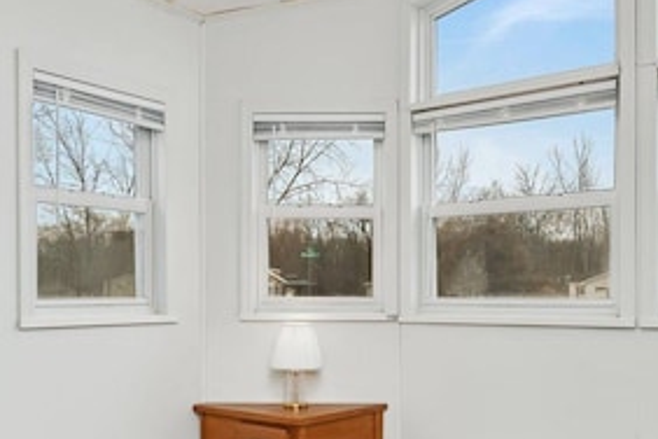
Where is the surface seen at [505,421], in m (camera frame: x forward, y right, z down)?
(2.86, 0.72, 0.82)

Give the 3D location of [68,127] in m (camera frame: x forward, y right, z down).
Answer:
(2.98, -1.02, -0.35)

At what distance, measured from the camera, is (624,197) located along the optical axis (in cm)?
268

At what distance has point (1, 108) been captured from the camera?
2.68 m

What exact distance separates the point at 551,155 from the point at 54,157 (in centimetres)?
198

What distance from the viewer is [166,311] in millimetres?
3193

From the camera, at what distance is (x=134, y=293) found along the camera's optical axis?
3186mm

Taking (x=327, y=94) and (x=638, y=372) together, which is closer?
(x=638, y=372)

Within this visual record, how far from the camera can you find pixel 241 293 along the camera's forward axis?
330 cm

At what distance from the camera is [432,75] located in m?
3.34

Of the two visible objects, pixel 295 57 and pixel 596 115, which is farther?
pixel 295 57

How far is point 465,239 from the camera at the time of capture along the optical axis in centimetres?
321

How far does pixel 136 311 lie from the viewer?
314 cm

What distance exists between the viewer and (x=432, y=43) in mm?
3383

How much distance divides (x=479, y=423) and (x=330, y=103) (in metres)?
1.55

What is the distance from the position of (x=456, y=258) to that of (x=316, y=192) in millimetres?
717

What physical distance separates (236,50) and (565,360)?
1981mm

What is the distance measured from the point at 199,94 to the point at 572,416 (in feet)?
7.01

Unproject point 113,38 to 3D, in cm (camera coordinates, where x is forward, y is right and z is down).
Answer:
(309, -87, -72)

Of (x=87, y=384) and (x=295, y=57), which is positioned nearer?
(x=87, y=384)

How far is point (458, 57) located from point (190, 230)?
1.42 m
